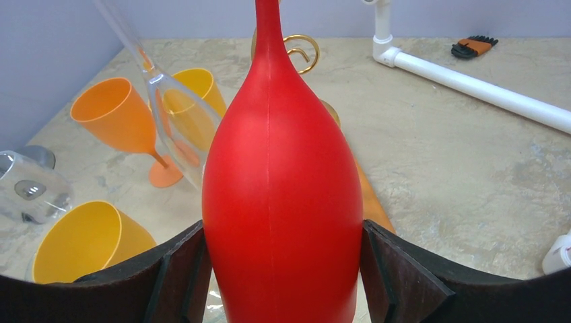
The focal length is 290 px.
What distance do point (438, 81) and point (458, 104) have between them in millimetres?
52

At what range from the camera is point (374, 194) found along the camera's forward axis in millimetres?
374

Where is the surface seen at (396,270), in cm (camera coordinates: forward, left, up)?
(9.1, -3.3, -3.3)

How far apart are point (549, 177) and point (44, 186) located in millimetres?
608

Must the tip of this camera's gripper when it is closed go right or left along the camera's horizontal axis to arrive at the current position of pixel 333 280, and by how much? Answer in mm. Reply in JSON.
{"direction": "right", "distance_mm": 18}

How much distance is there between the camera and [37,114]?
0.680 metres

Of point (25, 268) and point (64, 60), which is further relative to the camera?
point (64, 60)

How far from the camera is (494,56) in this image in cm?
49.5

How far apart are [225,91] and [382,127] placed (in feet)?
1.068

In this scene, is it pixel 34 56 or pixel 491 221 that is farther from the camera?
pixel 34 56

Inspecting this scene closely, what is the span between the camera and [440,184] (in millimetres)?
383

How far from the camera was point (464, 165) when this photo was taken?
1.283 ft

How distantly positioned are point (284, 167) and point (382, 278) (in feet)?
0.172

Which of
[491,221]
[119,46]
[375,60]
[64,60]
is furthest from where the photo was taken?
[119,46]

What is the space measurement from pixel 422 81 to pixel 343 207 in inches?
18.43

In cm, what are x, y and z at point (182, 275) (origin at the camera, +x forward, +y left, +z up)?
(9.6, 3.6, -3.6)

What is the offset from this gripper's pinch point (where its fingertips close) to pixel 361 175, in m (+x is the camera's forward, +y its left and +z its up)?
(0.247, -0.097, 0.012)

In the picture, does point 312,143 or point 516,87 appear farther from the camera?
point 516,87

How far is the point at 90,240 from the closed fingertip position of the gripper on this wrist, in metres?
0.245

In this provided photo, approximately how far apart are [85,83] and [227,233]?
879mm

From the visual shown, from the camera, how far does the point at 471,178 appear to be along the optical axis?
1.242 feet

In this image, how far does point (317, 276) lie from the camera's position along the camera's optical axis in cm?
10.6

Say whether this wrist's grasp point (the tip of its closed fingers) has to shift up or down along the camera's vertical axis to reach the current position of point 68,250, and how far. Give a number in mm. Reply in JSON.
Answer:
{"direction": "down", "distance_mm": 54}

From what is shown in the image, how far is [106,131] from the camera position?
370mm

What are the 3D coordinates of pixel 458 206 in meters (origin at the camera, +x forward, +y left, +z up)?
(0.361, -0.208, -0.051)

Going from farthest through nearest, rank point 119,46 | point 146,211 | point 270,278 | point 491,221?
1. point 119,46
2. point 146,211
3. point 491,221
4. point 270,278

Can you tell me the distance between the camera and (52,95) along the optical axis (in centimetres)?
70.2
